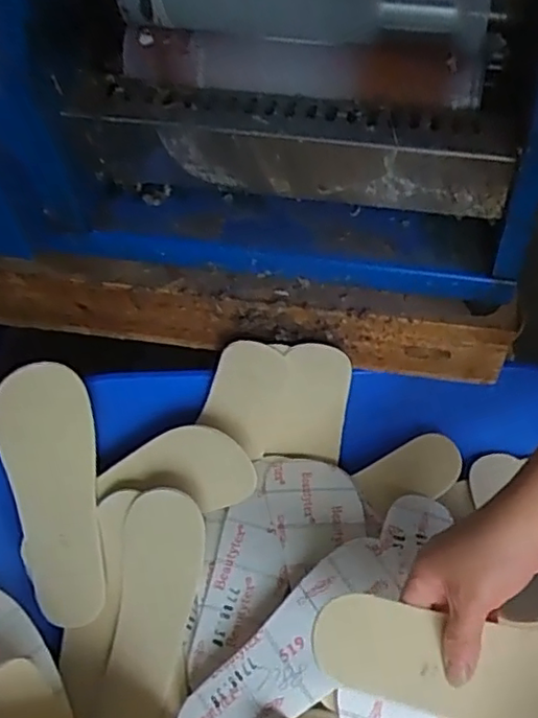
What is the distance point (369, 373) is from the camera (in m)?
0.596

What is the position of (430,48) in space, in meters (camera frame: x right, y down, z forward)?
(0.114, -0.214, 0.470)

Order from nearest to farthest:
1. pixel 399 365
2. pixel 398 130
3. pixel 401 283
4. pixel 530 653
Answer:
pixel 530 653 → pixel 398 130 → pixel 401 283 → pixel 399 365

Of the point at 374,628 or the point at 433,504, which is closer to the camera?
the point at 374,628

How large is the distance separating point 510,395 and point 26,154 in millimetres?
446

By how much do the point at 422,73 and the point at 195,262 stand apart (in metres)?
0.225

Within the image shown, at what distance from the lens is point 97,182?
0.536m

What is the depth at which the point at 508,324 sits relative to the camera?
1.710 ft

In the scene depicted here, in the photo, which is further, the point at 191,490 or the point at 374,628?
the point at 191,490

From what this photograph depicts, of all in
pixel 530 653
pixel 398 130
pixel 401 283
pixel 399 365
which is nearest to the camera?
pixel 530 653

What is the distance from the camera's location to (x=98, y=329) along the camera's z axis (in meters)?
0.635

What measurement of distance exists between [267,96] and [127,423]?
31.3 cm

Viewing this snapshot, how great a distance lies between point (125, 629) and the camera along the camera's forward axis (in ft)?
1.866

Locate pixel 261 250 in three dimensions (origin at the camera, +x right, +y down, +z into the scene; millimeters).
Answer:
(-4, -84, 531)

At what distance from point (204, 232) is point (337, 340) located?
0.140 metres

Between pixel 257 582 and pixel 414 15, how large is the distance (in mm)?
439

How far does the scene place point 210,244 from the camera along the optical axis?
539 millimetres

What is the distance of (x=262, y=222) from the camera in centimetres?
55.3

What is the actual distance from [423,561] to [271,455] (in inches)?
10.16

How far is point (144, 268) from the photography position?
0.581 m

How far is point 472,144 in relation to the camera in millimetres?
446

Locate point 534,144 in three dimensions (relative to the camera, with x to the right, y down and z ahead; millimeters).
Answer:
(165, -132, 406)

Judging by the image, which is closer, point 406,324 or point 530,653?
point 530,653
